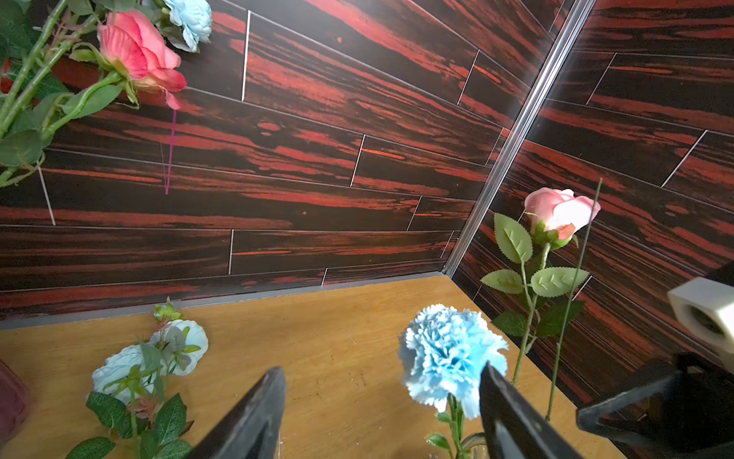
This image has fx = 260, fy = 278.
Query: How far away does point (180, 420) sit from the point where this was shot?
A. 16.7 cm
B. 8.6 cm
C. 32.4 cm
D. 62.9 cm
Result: C
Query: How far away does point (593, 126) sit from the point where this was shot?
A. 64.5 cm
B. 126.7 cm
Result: A
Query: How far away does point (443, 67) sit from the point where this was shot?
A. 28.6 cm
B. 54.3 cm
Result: B
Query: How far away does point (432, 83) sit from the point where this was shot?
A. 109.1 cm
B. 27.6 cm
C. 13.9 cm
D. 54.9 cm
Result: D
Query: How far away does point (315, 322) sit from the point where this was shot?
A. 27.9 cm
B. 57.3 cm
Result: B
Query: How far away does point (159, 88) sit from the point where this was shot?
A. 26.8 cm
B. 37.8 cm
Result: A
